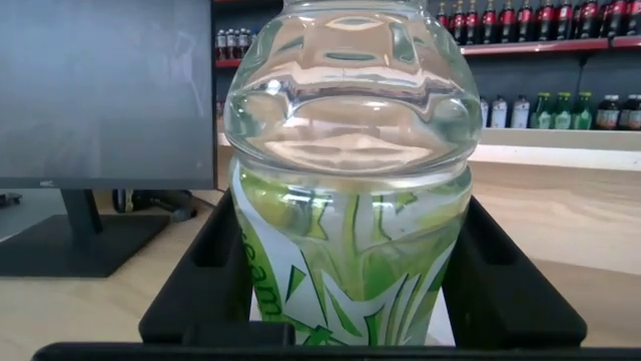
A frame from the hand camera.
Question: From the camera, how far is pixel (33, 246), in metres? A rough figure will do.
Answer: 0.53 m

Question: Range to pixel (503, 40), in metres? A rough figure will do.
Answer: 1.60 m

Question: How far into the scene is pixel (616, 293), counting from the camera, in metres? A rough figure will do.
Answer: 0.41 m

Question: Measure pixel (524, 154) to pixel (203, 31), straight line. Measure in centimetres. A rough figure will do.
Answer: 41 cm

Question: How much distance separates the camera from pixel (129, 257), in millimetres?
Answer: 505 mm

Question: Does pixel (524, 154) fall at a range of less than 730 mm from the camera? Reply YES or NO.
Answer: YES

